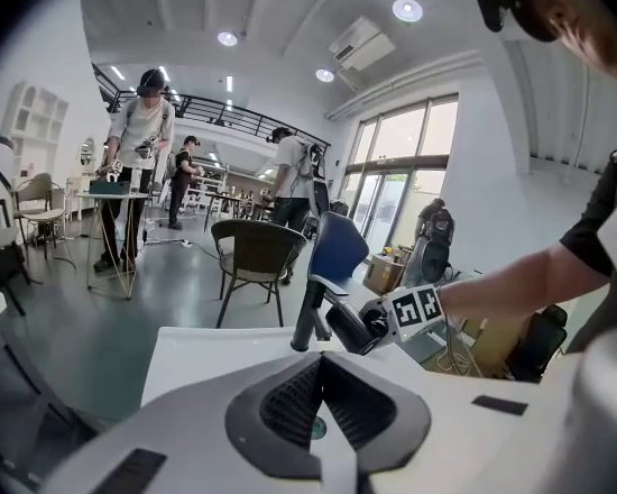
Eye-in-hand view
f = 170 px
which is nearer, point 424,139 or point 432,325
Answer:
I'd say point 432,325.
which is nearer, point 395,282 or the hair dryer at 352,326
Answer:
I'd say the hair dryer at 352,326.
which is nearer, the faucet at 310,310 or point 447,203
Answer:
I'd say the faucet at 310,310.
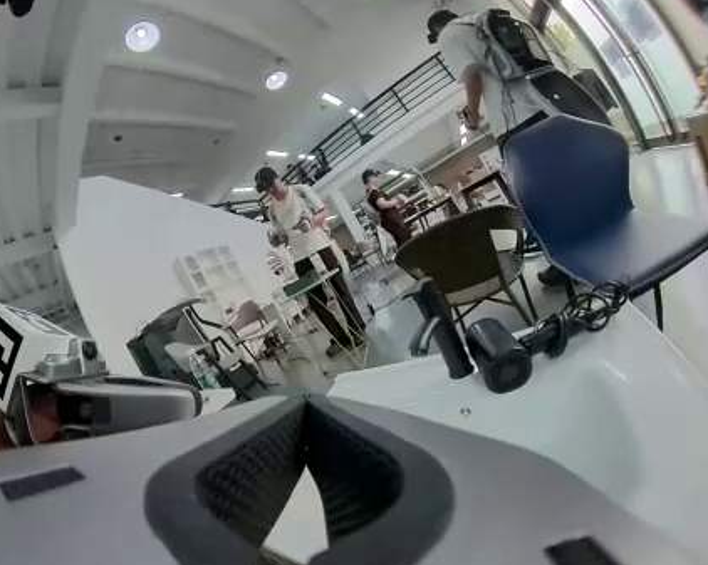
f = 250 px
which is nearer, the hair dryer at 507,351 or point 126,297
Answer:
I'd say the hair dryer at 507,351.
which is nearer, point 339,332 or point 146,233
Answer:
I'd say point 339,332.
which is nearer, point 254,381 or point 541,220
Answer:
I'd say point 541,220.
